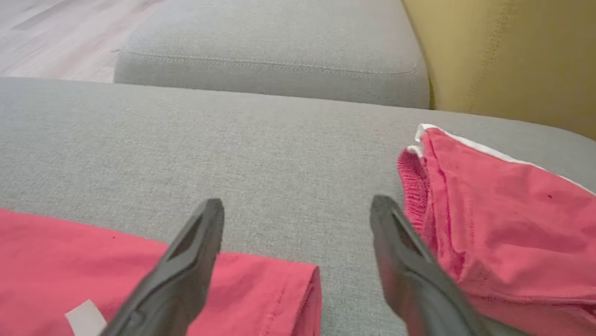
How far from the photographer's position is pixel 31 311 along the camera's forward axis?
19.0 cm

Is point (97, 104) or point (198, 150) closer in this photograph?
point (198, 150)

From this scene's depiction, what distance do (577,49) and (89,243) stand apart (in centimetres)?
60.5

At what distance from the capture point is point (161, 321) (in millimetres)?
68

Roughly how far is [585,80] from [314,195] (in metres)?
0.470

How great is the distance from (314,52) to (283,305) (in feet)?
1.630

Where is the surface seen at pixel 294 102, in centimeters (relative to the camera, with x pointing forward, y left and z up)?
(43.4, 0.5, 7.7)

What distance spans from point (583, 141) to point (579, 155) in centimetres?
4.7

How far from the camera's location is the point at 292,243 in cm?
25.3

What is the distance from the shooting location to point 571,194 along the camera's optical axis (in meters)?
0.266

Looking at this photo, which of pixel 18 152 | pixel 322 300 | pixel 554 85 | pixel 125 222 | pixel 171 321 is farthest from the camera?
pixel 554 85

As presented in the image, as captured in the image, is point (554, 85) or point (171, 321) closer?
point (171, 321)

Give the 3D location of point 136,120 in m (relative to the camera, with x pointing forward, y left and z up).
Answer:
(0.372, 0.165, 0.048)

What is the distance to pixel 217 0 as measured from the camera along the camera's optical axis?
753mm

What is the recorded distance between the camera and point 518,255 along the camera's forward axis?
21.3 cm

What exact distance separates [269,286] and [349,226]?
3.37 inches

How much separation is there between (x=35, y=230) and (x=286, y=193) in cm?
17.5

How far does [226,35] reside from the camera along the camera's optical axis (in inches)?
25.20

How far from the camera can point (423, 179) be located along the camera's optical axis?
11.22 inches

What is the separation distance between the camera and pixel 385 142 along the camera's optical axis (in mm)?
364

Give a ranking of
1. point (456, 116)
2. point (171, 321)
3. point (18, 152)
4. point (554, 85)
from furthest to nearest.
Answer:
point (554, 85), point (456, 116), point (18, 152), point (171, 321)

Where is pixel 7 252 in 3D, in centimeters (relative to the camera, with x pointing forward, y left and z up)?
(22.6, 18.6, -5.4)

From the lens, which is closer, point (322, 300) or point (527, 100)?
point (322, 300)
